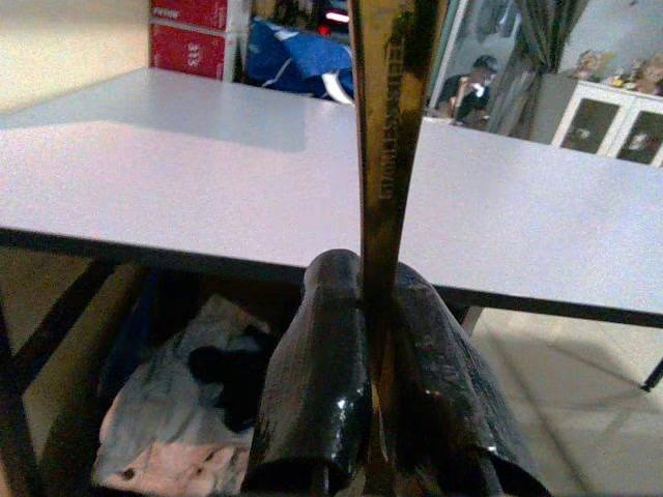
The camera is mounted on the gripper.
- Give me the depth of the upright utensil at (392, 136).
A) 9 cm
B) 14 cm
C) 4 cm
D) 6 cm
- D)
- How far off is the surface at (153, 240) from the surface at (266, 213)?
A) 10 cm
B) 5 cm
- A)
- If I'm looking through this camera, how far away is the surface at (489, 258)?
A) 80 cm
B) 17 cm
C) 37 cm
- C)
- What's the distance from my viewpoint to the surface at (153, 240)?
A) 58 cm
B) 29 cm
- B)
